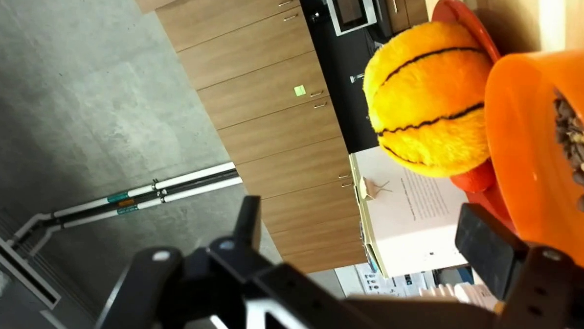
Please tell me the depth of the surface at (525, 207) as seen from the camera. Maybe 8.8 inches.
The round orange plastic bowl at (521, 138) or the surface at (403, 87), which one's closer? The round orange plastic bowl at (521, 138) is closer.
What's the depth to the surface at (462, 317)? I'd say 3.4 inches.
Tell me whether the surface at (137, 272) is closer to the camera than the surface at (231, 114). Yes
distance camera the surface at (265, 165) Depth: 115.7 inches.
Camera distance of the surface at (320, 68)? Somewhere near 98.6 inches.
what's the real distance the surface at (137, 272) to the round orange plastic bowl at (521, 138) Straight line: 8.7 inches.
